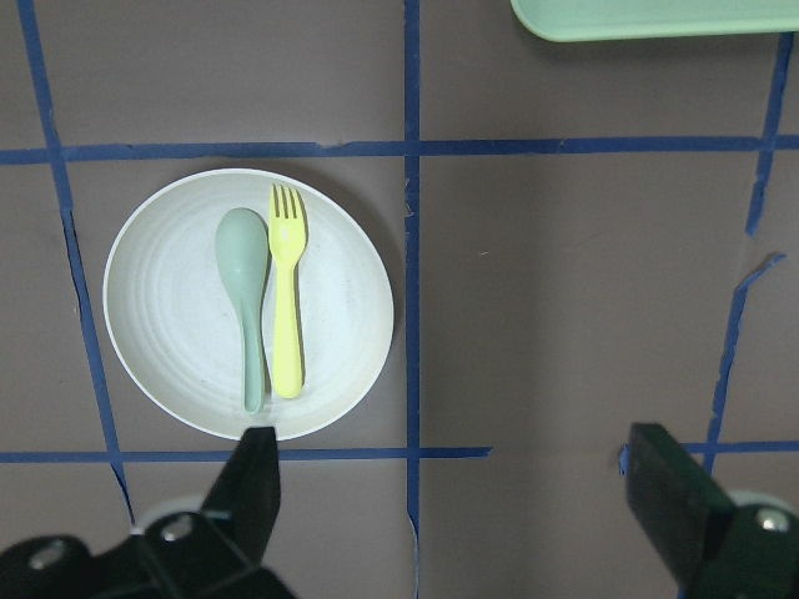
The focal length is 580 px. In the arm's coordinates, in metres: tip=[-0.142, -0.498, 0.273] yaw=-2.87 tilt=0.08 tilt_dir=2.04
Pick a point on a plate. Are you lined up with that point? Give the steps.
Plate: pixel (170, 317)
Going straight down, the gripper lands at: (427, 247)
Offset right in the image ≈ -0.188 m
Offset up in the image ≈ -0.047 m
Image right, in the arm's axes = (cos(yaw), sin(yaw)) = (cos(-2.87), sin(-2.87)) = (-0.963, -0.268)
Image up, in the arm's axes = (-sin(yaw), cos(yaw)) = (0.268, -0.963)
Move = offset right × image right + offset up × image up = -0.188 × (-0.963, -0.268) + (-0.047) × (0.268, -0.963) = (0.168, 0.096) m
Goal = tip + move = (-0.142, -0.498) + (0.168, 0.096) = (0.026, -0.402) m
Length of the move = √(0.168² + 0.096²) = 0.193 m
Lined up (within 0.02 m)? 0.193 ≥ 0.02, so no
